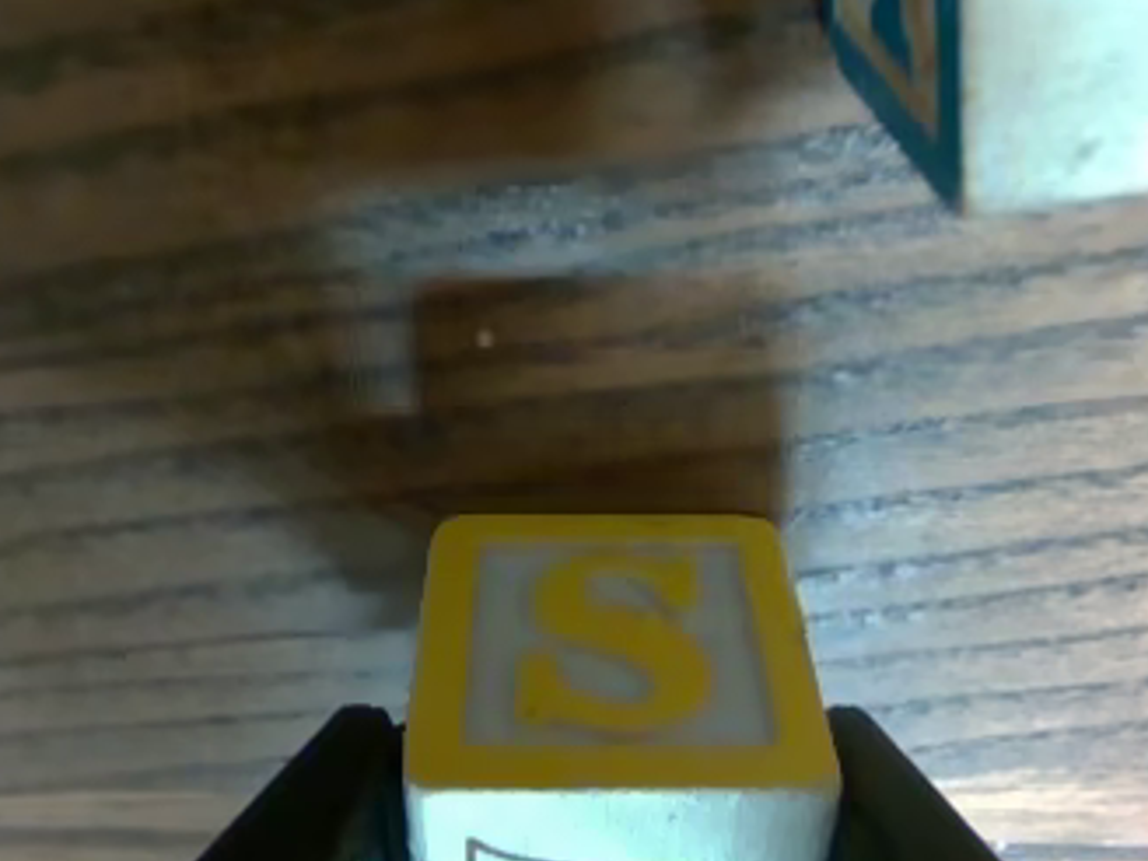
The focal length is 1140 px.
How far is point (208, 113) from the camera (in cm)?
8.1
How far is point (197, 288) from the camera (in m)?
0.089
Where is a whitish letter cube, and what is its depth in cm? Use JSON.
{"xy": [621, 754], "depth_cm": 7.7}
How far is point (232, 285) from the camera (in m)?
0.089
